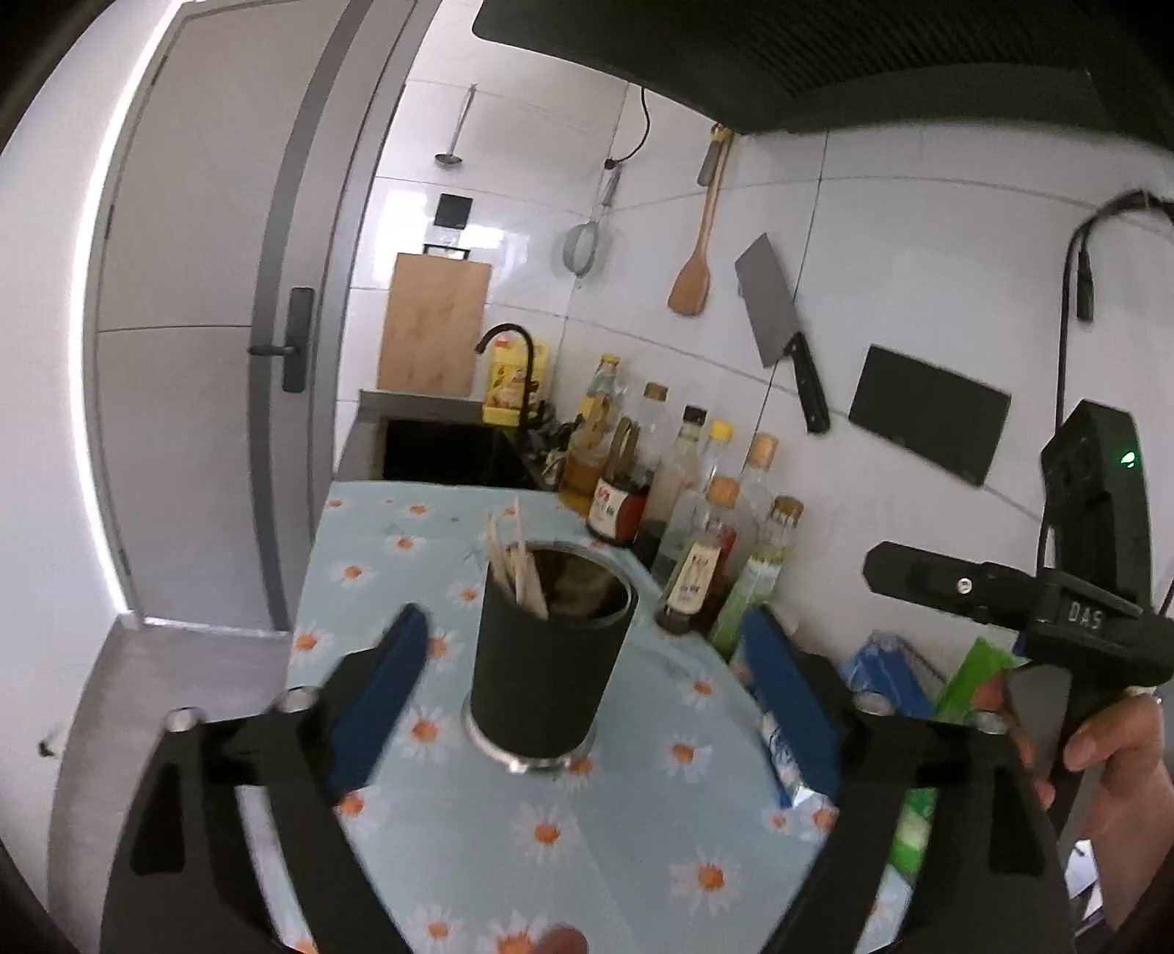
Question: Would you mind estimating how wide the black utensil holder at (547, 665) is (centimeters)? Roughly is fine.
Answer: 10 cm.

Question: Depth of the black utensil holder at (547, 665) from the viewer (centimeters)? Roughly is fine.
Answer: 28 cm.

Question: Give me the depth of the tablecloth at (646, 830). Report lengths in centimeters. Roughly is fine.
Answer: 28 cm.

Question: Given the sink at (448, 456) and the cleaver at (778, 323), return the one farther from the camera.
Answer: The sink.

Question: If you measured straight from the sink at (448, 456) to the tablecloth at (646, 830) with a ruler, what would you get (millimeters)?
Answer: 1032 mm.

